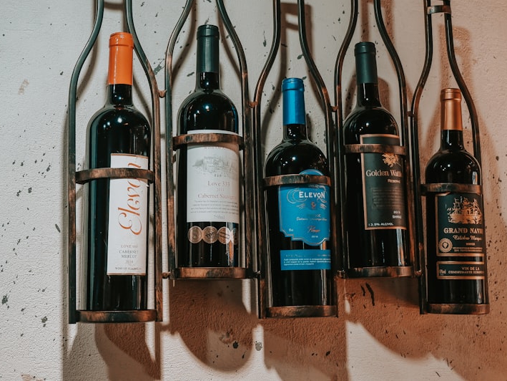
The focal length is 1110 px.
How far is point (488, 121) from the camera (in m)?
1.563
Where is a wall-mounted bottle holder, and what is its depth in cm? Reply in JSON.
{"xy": [110, 174], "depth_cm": 121.0}
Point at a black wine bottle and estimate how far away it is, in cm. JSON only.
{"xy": [119, 194], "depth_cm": 120.7}
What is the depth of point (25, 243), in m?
1.275
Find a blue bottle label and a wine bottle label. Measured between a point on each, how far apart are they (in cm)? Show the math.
Blue bottle label: at (305, 223), depth ≈ 127.8 cm
Wine bottle label: at (127, 218), depth ≈ 120.1 cm
Gap across the image ≈ 19.5 cm
Depth gap = 127.8 - 120.1 = 7.7 cm
Total distance = sqrt(gap across the image^2 + depth gap^2) = sqrt(19.5^2 + 7.7^2) = 21.0 cm
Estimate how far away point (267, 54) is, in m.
1.446
